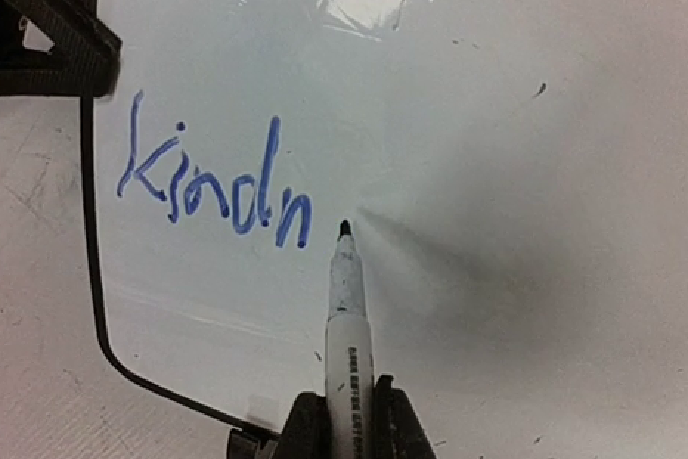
Is it a move to the right to line the TCP up with the whiteboard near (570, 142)? Write 1 for yes and 0 for no. 1
In the robot's wrist image, does the tool tip move up or down to aim at the white marker? Up
By how much should the gripper move forward to bring its tips level with the whiteboard? No need to be exact. 0.05 m
On the wrist camera, does the arm need to shift up or down to be pointed dead at the whiteboard? Up
